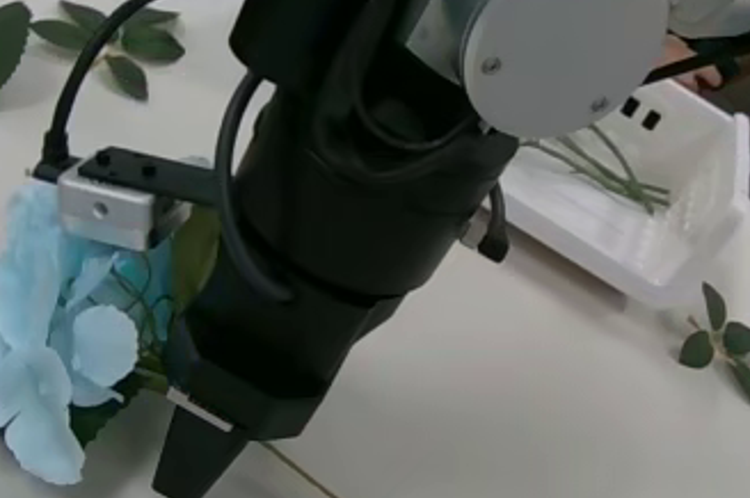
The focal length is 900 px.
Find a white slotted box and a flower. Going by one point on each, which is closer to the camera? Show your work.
White slotted box: at (682, 145), depth ≈ 88.4 cm
Flower: at (53, 323), depth ≈ 34.6 cm
Comparison: 34.6 < 88.4
Closer to the camera: flower
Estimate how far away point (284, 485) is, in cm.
43.3
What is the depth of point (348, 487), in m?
0.452
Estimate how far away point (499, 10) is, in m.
0.240
